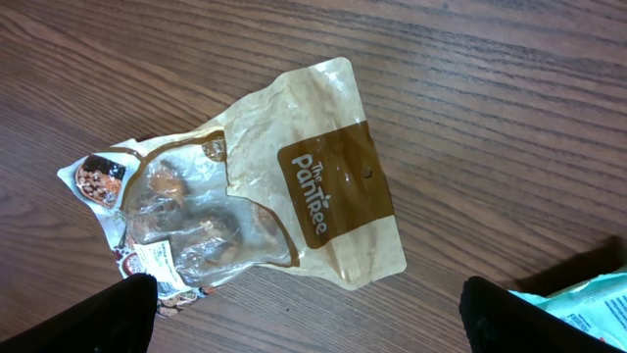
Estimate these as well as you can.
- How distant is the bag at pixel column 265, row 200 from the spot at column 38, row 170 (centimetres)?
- 22.5 centimeters
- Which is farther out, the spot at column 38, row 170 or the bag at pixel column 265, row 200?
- The spot at column 38, row 170
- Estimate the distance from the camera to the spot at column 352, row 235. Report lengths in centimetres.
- 21.7 centimeters
